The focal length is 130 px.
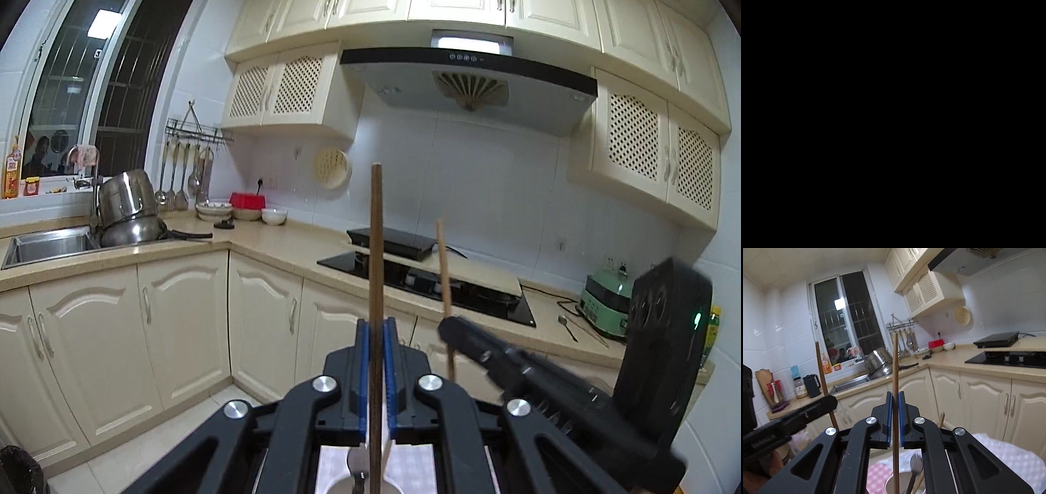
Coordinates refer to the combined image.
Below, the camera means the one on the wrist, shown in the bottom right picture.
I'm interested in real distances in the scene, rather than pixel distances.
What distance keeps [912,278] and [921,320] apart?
0.649 meters

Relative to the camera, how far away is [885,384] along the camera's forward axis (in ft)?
3.609

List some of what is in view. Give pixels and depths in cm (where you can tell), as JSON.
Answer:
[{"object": "pink checked cloth", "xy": [878, 471], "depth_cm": 31.6}, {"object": "white lace cover", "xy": [1021, 459]}]

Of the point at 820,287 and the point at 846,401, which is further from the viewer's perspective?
the point at 820,287

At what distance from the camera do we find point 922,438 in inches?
2.76

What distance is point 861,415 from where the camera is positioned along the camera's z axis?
41.82 inches

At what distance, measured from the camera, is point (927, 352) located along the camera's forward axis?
5.190ft

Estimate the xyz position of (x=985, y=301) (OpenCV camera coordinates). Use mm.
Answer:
(843, -630, 851)

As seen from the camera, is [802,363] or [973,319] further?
[802,363]

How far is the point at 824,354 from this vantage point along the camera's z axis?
148.2cm

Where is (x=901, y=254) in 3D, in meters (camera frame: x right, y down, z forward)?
(0.080, -1.296, 1.008)

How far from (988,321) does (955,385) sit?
707mm

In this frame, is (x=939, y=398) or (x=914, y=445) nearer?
(x=914, y=445)

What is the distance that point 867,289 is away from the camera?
1564 mm

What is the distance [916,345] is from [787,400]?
5.990ft

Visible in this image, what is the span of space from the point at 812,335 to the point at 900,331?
1.160 metres

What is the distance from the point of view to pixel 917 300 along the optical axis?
1.376 m

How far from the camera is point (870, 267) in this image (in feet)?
4.697
